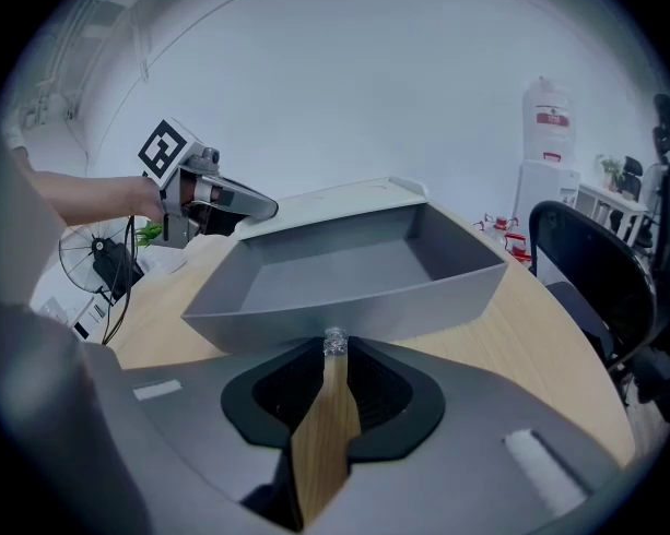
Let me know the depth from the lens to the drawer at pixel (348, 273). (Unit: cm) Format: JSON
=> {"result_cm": 19.0}
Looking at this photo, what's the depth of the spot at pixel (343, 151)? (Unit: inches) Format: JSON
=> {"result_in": 27.0}
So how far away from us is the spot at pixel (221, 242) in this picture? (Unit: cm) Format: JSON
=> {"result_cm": 43.8}
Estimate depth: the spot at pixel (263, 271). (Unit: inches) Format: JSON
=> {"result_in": 9.0}
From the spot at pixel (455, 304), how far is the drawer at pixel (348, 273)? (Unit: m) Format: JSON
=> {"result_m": 0.114}
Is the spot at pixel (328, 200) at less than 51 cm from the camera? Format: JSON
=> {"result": true}
